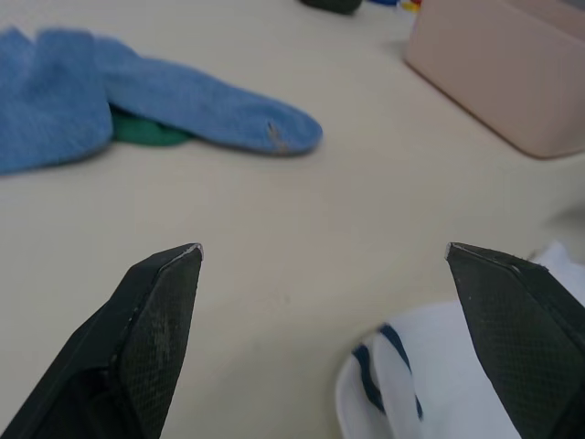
From the camera's point of view, is the spot at <166, 372> or the spot at <400, 66> farther away? Reply in plain English. Answer: Ranking the spot at <400, 66> and the spot at <166, 372> by depth, the farther comes out as the spot at <400, 66>.
How far does the camera sit from the spot at <58, 83>? Roughly is fine. Reply in plain English. Answer: The spot at <58, 83> is at a depth of 200 mm.
Depth reading at the spot at <473, 91>? Roughly is fine. Reply in plain English. Answer: From the lens, the spot at <473, 91> is about 370 mm away.
Taking depth into account, what's the distance between the spot at <18, 79> and the spot at <80, 176>? Roughly is fine. Reply in plain English. Answer: In the real scene, the spot at <18, 79> and the spot at <80, 176> are separated by 67 mm, point to point.
Estimate how far from the lens the spot at <55, 171> is. Roughly is fine. Reply in plain English. Answer: The z-distance from the camera to the spot at <55, 171> is 195 mm.
